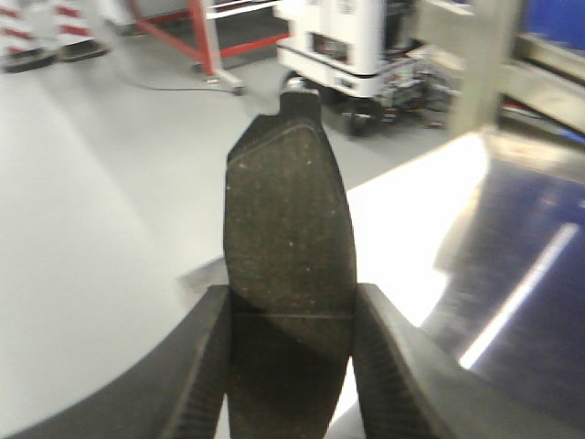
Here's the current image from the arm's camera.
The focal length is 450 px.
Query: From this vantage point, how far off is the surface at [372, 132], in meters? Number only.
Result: 2.42
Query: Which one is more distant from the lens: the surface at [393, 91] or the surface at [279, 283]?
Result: surface at [393, 91]
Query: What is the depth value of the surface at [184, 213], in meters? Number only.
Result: 1.90
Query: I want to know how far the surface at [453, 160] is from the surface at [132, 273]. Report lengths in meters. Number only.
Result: 1.34
